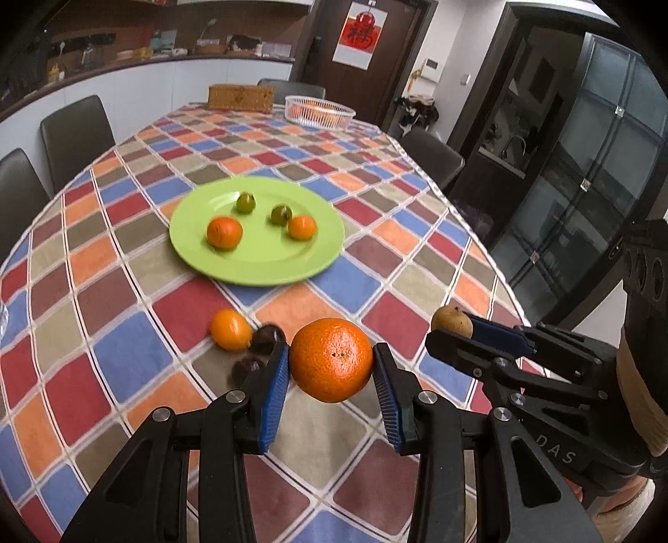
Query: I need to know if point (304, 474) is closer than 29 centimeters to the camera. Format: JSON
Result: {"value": true}
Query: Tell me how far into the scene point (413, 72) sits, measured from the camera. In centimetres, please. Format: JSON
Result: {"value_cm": 159.5}
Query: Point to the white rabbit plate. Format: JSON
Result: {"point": null}
